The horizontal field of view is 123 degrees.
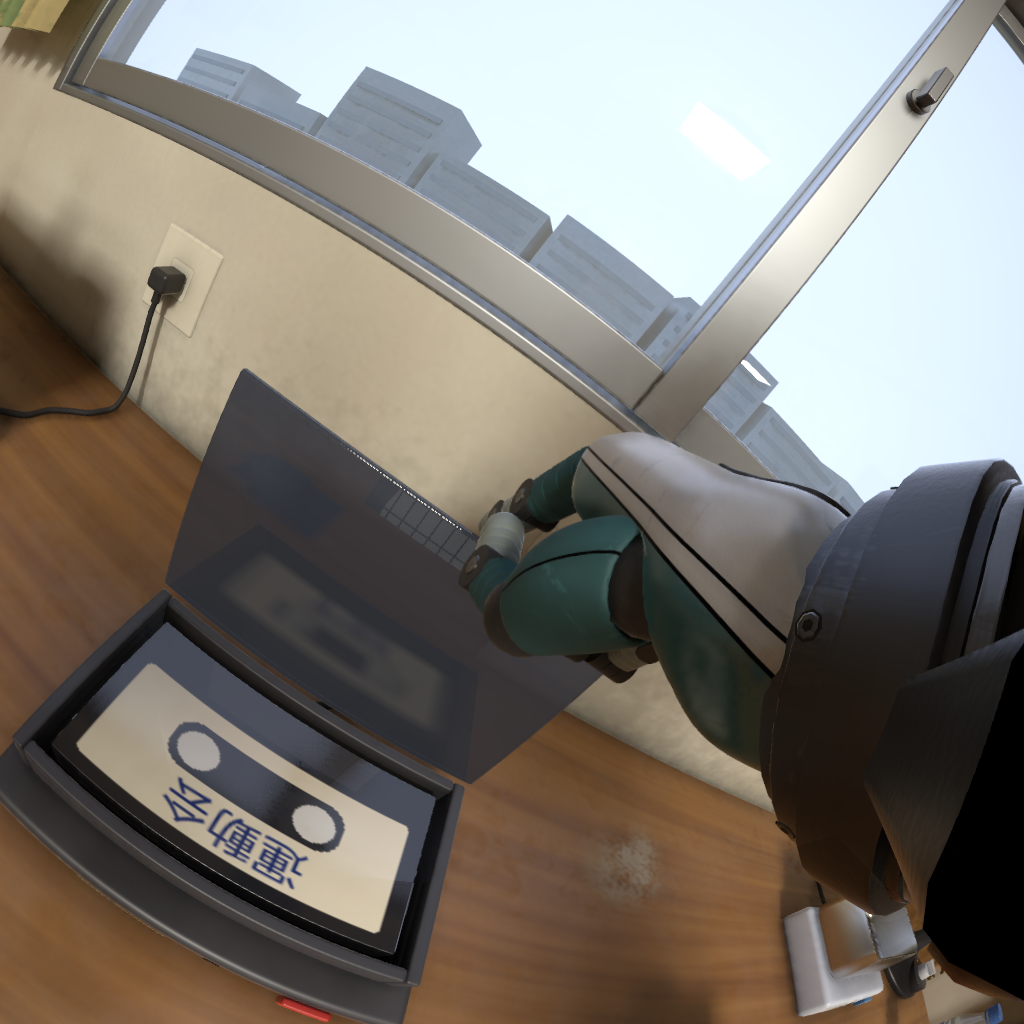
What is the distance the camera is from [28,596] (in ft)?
0.625

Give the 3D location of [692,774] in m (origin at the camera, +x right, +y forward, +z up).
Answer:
(0.225, 0.504, -0.327)

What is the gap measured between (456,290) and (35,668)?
14.87 inches

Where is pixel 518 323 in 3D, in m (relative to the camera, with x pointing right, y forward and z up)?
(0.005, 0.334, 0.139)

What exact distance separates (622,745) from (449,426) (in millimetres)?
380

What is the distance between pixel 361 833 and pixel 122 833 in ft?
0.396

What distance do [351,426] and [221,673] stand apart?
0.723ft

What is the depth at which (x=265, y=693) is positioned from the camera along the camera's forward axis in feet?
0.766

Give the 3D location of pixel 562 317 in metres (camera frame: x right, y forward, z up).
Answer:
(0.037, 0.327, 0.142)

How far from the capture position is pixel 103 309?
34.0cm

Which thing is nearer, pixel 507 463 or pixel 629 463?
pixel 629 463

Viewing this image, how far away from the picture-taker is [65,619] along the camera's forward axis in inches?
8.03

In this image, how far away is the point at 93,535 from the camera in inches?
10.15

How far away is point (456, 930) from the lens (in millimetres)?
220

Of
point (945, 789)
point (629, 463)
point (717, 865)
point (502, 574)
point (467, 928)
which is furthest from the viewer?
point (717, 865)

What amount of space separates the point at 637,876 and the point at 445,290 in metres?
0.513

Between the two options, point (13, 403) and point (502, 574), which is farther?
point (13, 403)

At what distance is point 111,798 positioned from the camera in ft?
0.422

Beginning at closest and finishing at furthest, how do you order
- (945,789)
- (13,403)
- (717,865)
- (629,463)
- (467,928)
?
(945,789) → (629,463) → (467,928) → (13,403) → (717,865)

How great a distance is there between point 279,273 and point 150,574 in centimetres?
25.3

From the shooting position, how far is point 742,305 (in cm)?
30.5

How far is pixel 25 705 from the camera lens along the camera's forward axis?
0.150 metres
